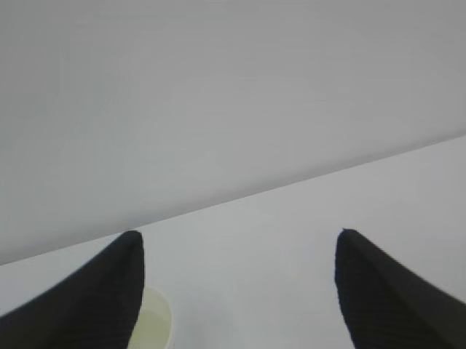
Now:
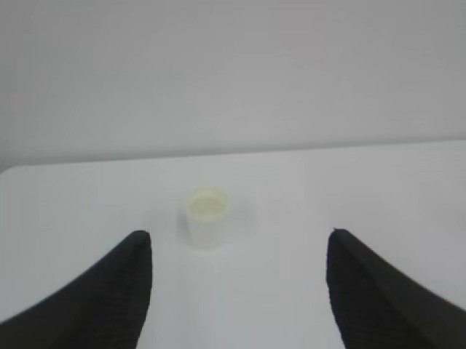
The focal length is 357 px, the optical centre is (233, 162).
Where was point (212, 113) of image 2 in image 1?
[119, 144]
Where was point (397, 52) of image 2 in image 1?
[370, 10]
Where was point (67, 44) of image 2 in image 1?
out of view
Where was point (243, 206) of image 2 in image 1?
[202, 289]
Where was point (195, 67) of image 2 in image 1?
[71, 69]
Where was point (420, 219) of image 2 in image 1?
out of view
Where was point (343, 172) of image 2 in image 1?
[337, 196]
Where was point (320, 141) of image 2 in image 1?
[291, 160]
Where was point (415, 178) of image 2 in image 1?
[436, 182]
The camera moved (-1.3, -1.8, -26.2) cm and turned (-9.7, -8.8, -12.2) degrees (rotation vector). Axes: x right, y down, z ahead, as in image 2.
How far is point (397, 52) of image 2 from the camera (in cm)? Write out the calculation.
Match in image 1: (370, 10)
Lens distortion: small
Corrected for the turn = (370, 10) rotated by (9.7, 8.8, 12.2) degrees = (496, -39)
Disparity in x = 496 - 397 = 99 px
Pixels from centre = 496 - 233 = 263 px
Depth = (focal length * move right - pixels from centre * move ahead) / disparity = (357 * (-1.3) - 263 * (-26.2)) / 99 = (-464.1 - (-6890.6)) / 99 = 6426.5 / 99 = 64.9 cm
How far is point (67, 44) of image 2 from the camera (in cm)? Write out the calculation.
Match in image 1: out of view, so can't triangulate
Depth: about 59.1 cm
